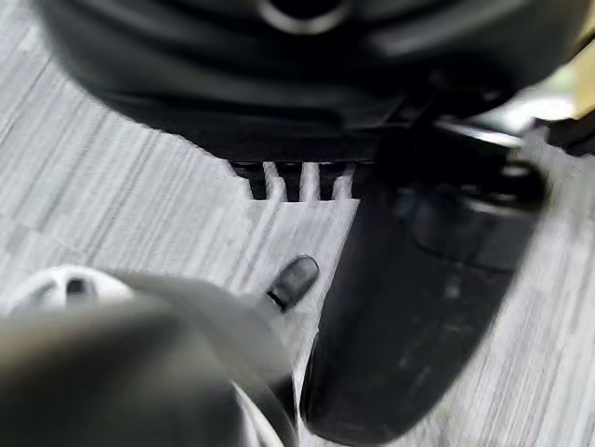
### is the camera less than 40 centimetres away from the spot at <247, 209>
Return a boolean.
False

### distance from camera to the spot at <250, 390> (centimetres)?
The depth is 12.4 centimetres.

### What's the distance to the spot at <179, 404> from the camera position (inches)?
3.8 inches, roughly.

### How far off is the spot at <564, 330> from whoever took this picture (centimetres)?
Somewhere near 58.6 centimetres.

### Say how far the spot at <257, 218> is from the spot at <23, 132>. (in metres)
About 0.607 metres.

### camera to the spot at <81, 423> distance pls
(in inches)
2.7 inches or so.

